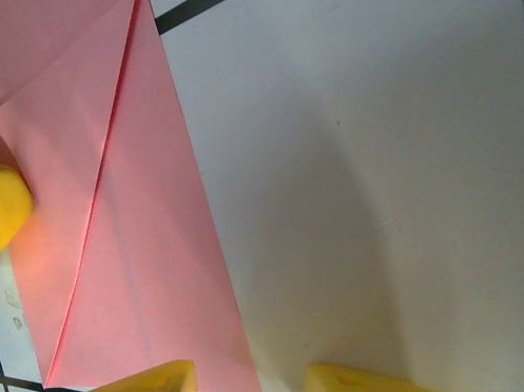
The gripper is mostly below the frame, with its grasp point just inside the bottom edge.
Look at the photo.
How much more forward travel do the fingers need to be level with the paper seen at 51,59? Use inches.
2.3 in

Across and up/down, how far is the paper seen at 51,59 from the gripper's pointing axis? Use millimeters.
left 57 mm / up 63 mm

